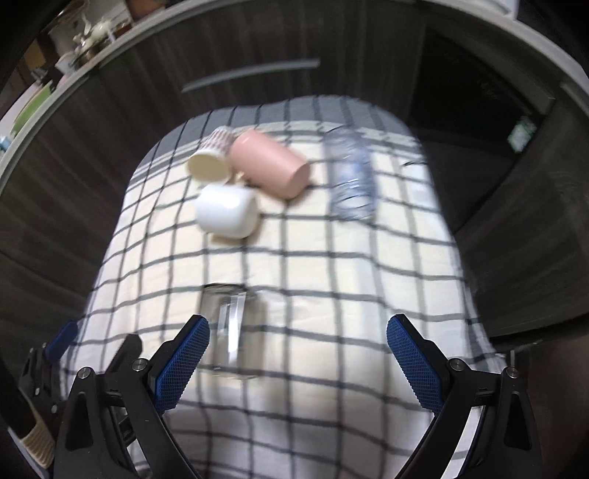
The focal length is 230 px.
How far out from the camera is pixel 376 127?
0.368 metres

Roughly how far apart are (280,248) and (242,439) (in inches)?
9.78

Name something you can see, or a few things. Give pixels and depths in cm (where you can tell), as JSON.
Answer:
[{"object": "cream paper cup", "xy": [210, 162], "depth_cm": 30.1}, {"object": "table", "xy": [331, 265], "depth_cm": 27.4}, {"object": "white cup", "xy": [226, 210], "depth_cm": 25.1}, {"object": "clear plastic cup", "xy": [352, 182]}, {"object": "pink cup", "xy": [272, 164], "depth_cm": 27.7}]

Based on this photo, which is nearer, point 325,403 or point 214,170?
point 325,403

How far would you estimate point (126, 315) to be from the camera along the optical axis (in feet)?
0.880

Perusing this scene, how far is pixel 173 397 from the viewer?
66 millimetres

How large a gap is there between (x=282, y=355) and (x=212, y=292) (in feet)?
0.388

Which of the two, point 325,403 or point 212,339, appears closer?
point 325,403

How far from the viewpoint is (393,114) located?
84.6 centimetres

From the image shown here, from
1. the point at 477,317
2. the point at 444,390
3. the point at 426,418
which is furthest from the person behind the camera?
the point at 477,317

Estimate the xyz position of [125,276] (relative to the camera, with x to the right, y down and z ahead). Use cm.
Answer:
(-28.5, 3.9, 29.6)

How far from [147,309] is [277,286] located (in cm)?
19.9

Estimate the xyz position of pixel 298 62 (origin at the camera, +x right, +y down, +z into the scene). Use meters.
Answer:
(0.005, -0.742, 0.654)

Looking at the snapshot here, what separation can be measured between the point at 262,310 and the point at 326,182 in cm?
20.3

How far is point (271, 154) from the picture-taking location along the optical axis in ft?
0.907

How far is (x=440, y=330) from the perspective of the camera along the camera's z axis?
210 millimetres

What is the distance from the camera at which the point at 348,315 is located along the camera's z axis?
0.248m

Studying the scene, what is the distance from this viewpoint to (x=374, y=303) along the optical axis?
0.782 feet
